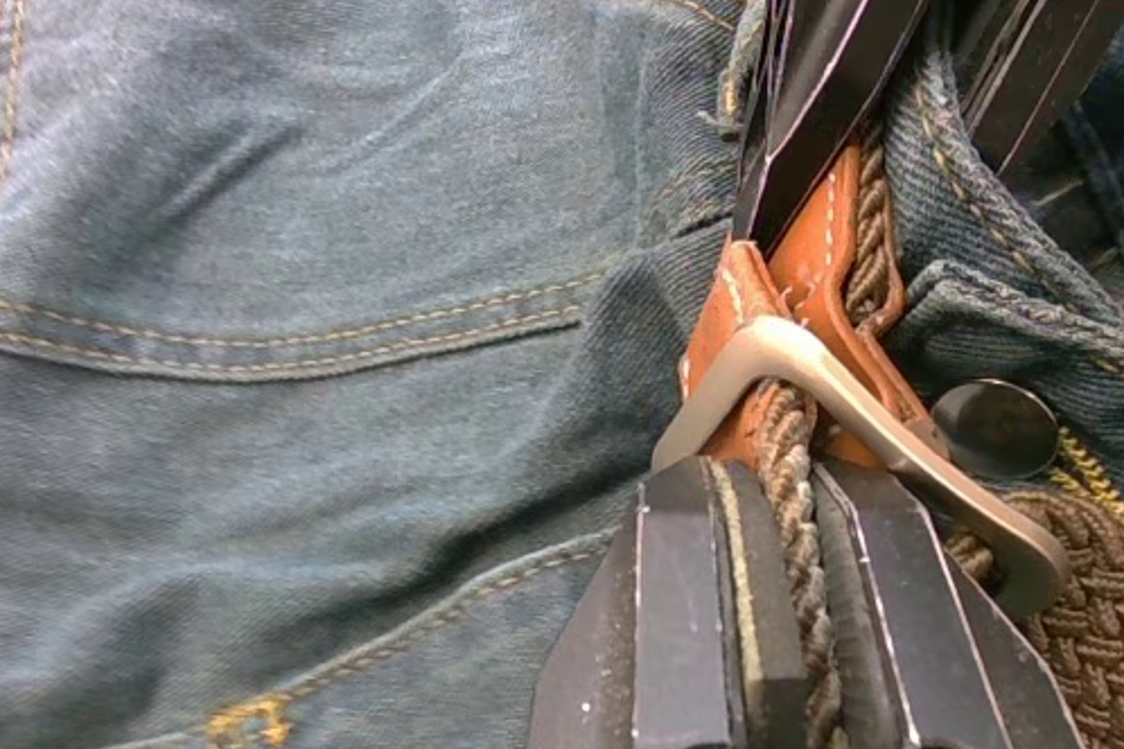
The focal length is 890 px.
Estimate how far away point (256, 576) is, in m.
0.160
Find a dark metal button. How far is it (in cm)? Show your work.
Location: (998, 429)
Edges: (995, 380), (995, 477)
Span in the image = 477 − 380 = 97 px
Actual span ≈ 1.1 cm
Depth = focal length × actual span / span in the image = 890 × 1.1 / 97 = 10.1 cm
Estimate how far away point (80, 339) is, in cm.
18.0
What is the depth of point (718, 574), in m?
0.068
